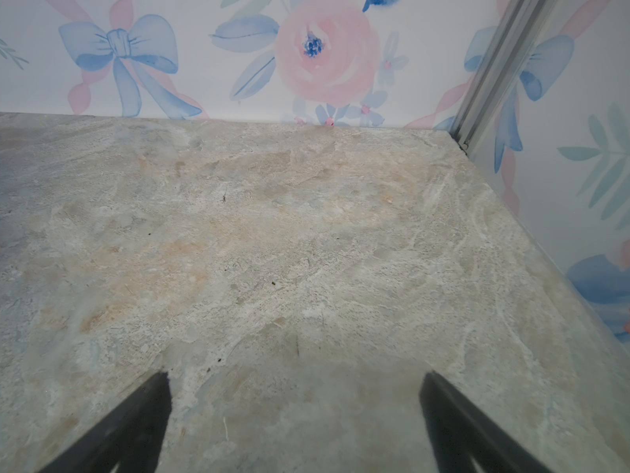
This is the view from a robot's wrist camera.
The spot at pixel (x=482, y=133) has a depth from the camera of 41.1 cm.
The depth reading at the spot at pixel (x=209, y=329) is 18.4 cm.
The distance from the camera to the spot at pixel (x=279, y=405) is 15.9 cm.
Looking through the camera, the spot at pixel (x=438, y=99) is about 42.0 cm away.
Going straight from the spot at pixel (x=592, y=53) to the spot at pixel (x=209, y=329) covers 42.6 cm.
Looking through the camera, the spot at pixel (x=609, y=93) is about 26.1 cm away.
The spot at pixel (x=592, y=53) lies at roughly 27.4 cm from the camera.
